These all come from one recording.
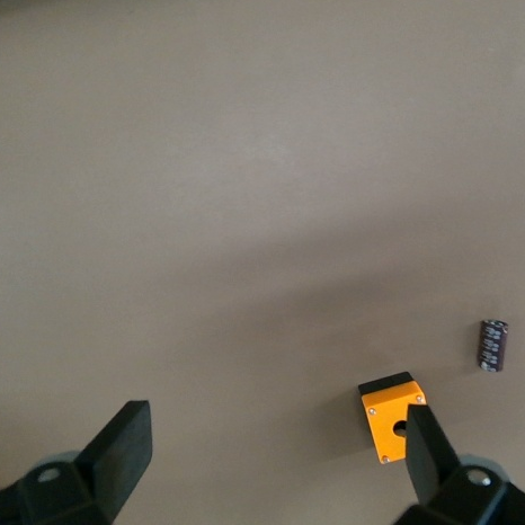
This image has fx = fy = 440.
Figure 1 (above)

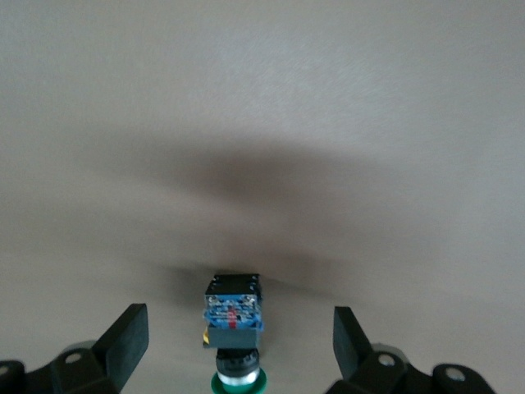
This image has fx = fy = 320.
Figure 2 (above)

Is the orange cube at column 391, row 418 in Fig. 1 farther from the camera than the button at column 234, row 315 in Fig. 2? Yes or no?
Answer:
yes
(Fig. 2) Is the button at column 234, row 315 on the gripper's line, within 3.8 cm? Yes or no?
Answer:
yes
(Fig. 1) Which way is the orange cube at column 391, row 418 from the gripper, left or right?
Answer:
right
